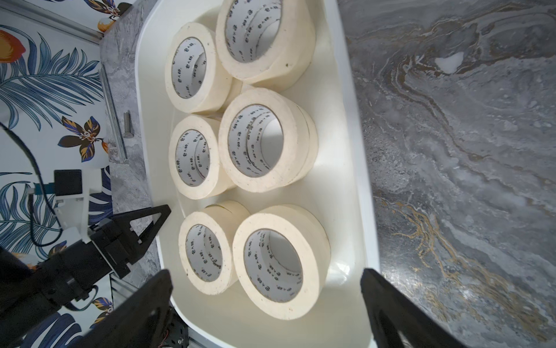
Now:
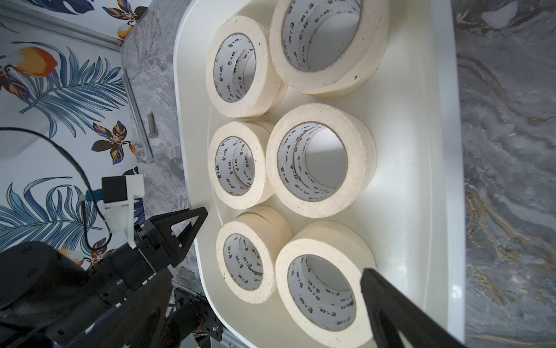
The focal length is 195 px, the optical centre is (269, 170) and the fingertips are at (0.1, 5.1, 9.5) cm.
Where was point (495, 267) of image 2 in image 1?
[441, 286]
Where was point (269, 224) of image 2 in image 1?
[229, 212]
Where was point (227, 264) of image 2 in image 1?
[190, 259]
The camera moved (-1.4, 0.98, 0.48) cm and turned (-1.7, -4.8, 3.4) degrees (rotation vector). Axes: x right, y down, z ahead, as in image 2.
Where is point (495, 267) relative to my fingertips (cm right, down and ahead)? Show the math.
Same point in image 1: (441, 286)
Lens distortion: small
With the camera's turn undone = (441, 286) rotated by (1.7, 4.8, -3.4) degrees = (476, 276)
Disparity in x = 476 − 495 = -19 px
Pixels from centre = 476 − 269 = 207 px
Depth = (focal length × move right − pixels from centre × move ahead) / disparity = (195 × (-1.4) − 207 × 0.48) / (-19) = (-273 − 99.36) / (-19) = -372.36 / (-19) = 19.6 cm
Right of the camera ≈ 22.9 cm
Down from the camera ≈ 9.1 cm
From the fingertips = (right, down, depth) − fingertips = (22.9, 9.1, 19.6) − (0.1, 5.1, 9.5) = (22.8, 4.0, 10.1) cm
Is that point where the fingertips would close? no
